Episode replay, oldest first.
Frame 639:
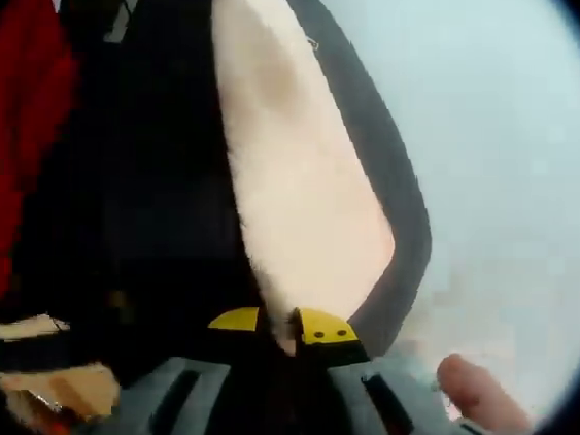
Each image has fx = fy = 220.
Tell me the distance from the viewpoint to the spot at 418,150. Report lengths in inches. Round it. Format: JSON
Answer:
{"answer_in": 22}
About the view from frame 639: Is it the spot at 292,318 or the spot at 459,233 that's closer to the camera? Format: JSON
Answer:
{"answer": "spot at 292,318"}
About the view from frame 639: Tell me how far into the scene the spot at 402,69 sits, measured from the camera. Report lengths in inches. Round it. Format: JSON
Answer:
{"answer_in": 21}
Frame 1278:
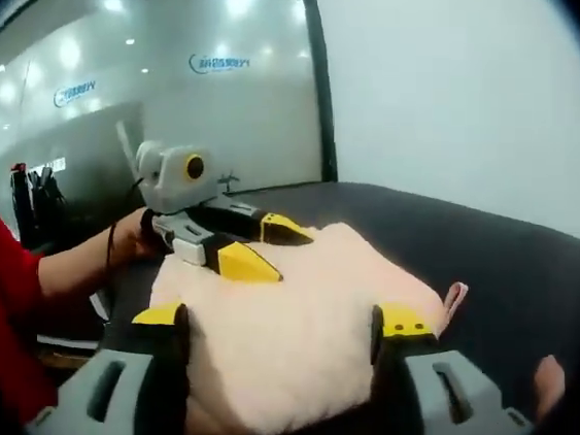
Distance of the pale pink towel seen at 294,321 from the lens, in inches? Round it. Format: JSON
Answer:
{"answer_in": 5}
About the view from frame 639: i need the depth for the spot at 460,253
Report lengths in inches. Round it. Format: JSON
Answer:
{"answer_in": 21}
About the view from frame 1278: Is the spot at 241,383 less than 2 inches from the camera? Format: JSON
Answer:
{"answer": false}
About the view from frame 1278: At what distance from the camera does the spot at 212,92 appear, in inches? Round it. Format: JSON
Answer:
{"answer_in": 28}
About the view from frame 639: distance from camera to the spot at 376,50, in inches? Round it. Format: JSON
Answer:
{"answer_in": 22}
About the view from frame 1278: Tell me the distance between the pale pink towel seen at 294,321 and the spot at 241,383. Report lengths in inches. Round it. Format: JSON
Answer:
{"answer_in": 2}
